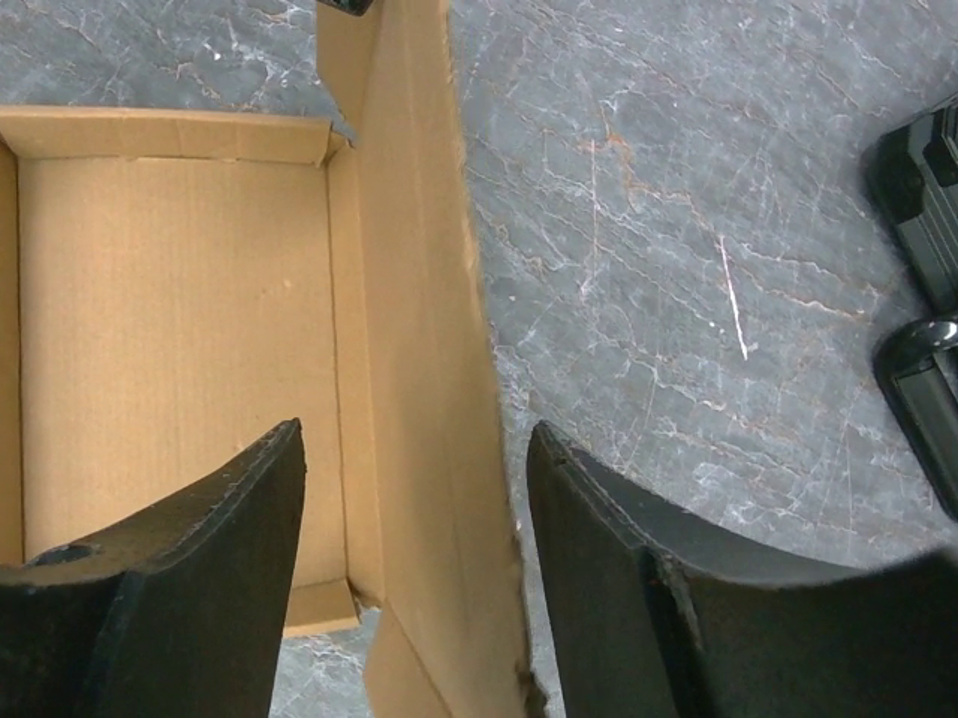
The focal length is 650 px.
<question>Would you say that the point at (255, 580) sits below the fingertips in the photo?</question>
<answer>yes</answer>
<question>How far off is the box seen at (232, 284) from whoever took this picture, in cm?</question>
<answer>28</answer>
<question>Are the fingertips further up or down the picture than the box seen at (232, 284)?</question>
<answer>down</answer>
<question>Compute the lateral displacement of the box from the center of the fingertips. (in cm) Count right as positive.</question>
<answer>-8</answer>
